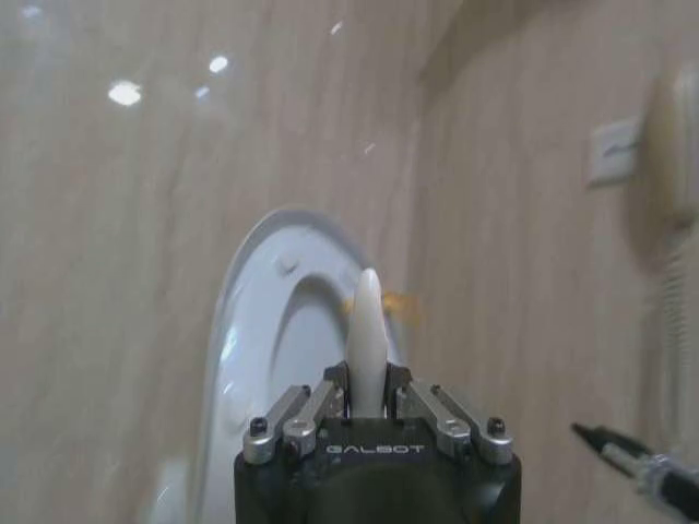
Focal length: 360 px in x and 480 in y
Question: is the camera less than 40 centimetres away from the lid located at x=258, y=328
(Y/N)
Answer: N.

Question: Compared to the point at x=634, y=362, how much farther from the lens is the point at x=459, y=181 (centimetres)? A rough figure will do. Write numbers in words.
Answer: Thirty-nine centimetres.

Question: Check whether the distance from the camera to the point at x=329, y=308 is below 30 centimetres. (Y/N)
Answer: N.

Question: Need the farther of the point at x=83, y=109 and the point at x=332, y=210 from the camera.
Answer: The point at x=332, y=210.

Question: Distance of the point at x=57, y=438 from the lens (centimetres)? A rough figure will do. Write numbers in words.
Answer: Fifty-nine centimetres.

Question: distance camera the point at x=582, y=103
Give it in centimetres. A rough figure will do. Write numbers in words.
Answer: Seventy-five centimetres.

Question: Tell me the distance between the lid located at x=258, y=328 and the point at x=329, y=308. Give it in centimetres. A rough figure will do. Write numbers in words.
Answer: Fifteen centimetres.

